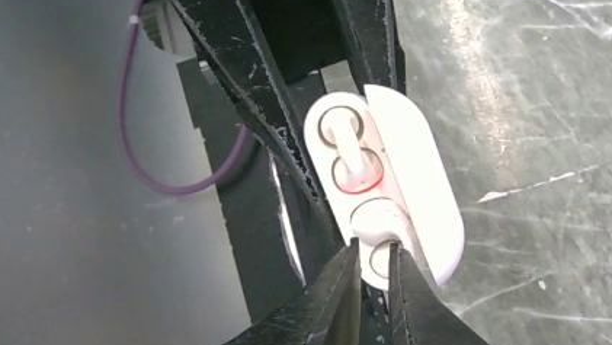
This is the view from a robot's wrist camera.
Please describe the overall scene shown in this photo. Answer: A small white case with rounded ends and a pinkish interior lies open near the centre, with dark gripper fingers reaching towards it from the bottom edge. Black structural parts extend from the top of the view, and a purple cable curves across the left side. The surface on the right is grey with pale, irregular markings.
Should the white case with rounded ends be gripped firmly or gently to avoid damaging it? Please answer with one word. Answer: Gently
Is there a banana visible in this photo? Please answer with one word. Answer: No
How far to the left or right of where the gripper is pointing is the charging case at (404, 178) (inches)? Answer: It's 0.3 inches right.
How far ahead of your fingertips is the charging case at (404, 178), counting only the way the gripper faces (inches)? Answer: The charging case at (404, 178) is 1.3 inches ahead.
